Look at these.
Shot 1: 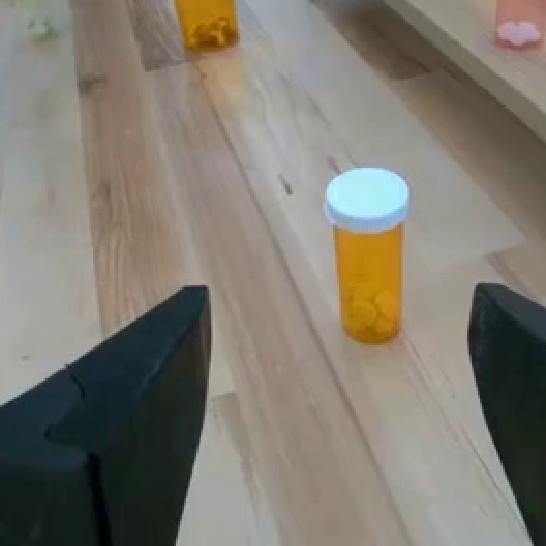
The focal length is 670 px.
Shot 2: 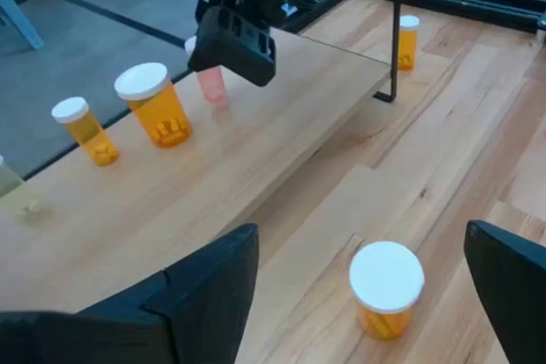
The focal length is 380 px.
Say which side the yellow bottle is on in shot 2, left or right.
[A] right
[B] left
[B] left
